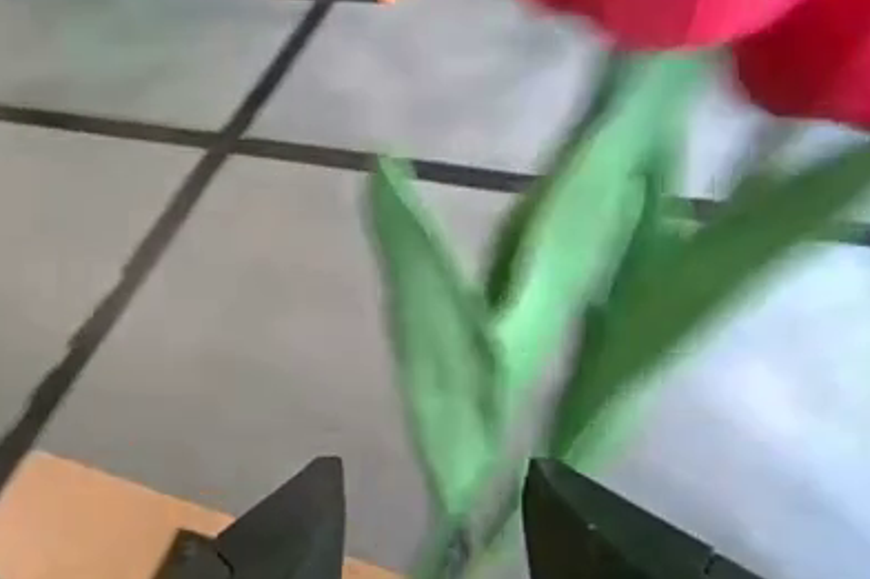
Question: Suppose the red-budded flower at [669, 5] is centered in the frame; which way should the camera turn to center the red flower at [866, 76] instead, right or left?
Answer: right

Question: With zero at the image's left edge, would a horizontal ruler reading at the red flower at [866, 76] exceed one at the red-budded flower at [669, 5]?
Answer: yes

